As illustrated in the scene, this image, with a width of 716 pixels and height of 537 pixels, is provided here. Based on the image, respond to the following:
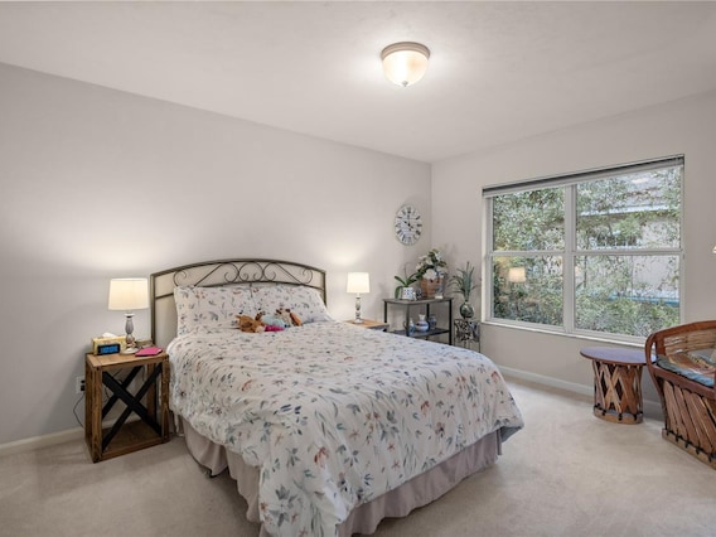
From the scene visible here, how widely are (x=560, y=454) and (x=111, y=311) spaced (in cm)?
341

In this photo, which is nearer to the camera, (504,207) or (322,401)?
(322,401)

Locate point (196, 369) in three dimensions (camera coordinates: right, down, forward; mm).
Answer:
(-996, 626, 2497)

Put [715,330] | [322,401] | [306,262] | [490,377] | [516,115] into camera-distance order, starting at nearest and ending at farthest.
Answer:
[322,401]
[490,377]
[715,330]
[516,115]
[306,262]

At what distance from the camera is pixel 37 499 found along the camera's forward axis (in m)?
2.22

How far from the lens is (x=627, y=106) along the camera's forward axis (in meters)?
3.33

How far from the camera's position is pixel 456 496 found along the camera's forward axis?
2176mm

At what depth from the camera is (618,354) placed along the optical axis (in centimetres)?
318

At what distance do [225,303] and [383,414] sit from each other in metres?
1.96

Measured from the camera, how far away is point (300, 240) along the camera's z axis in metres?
4.19

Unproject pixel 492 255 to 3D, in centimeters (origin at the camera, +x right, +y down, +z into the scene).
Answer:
(164, -16, 480)

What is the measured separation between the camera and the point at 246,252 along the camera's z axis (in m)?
3.84

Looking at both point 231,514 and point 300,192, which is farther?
point 300,192

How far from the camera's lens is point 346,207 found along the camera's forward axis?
4541mm

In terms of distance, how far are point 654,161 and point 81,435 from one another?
16.7 ft

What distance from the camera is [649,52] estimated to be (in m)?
2.46

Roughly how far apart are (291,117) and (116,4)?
5.64 ft

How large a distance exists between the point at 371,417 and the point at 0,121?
3096 mm

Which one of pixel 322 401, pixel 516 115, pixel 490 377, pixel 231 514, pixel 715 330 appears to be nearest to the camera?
pixel 322 401

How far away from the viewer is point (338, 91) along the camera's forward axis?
3110 mm

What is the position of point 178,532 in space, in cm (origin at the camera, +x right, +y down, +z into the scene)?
(-85, 126, 194)

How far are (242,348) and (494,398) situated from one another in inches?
64.9

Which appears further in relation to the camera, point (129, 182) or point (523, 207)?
point (523, 207)
